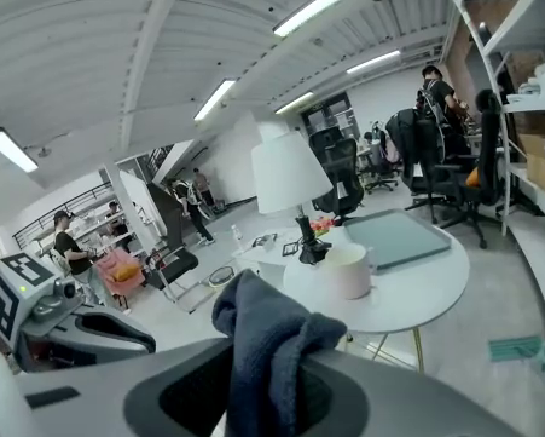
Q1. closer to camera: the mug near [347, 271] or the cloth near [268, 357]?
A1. cloth

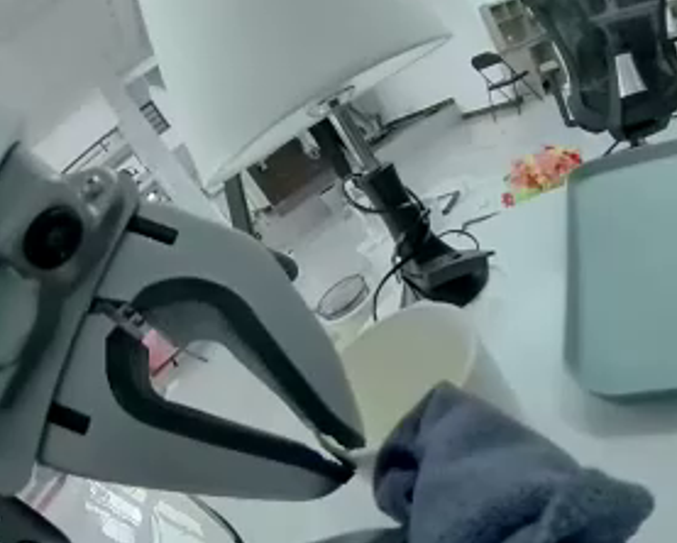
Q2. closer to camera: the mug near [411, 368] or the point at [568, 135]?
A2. mug near [411, 368]

